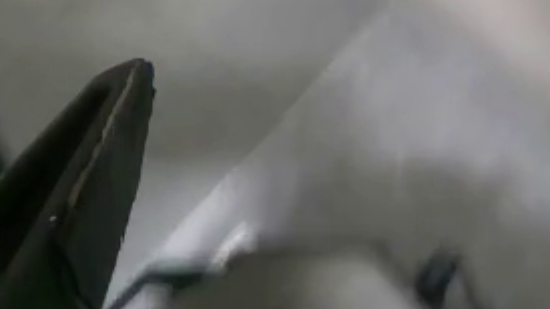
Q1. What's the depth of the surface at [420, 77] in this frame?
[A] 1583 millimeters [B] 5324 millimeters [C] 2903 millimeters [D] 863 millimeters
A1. D

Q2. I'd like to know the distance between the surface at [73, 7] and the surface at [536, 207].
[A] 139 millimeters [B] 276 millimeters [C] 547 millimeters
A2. C

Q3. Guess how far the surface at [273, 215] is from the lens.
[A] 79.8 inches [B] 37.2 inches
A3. B

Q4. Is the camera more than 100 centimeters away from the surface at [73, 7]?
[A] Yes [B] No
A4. B

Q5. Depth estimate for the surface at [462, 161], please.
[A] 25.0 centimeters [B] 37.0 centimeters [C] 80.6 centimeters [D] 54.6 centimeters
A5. C

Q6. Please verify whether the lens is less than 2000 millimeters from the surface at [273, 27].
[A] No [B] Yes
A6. B

